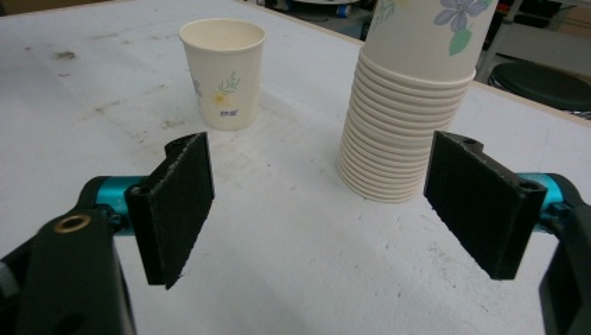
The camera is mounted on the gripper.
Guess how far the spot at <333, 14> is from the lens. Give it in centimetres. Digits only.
285.5
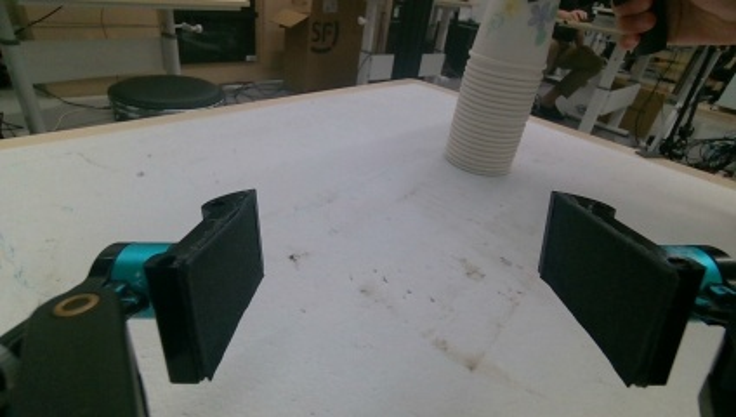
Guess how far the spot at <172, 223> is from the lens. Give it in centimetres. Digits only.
24.9
